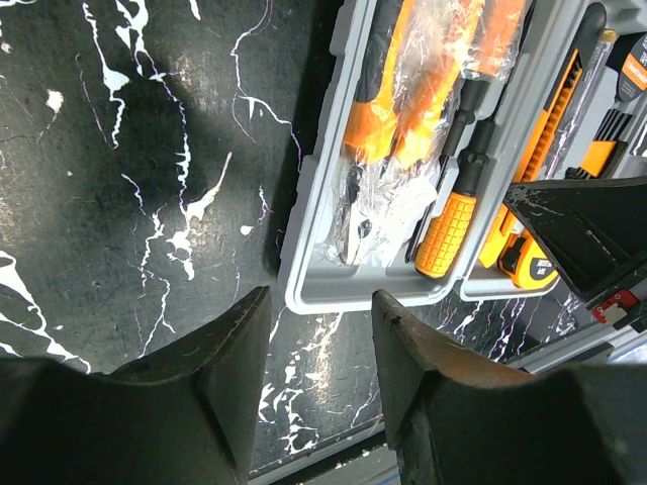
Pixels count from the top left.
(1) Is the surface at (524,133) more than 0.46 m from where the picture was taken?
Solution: no
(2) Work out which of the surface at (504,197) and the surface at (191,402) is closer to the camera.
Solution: surface at (191,402)
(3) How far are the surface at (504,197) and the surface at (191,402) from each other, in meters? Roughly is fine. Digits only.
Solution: 0.22
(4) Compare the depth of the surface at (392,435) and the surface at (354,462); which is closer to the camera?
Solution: surface at (392,435)
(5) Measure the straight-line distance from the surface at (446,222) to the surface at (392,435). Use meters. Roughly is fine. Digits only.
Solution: 0.15
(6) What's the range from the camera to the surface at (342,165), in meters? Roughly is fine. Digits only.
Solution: 0.18
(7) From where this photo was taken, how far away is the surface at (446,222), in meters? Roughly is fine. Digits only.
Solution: 0.23
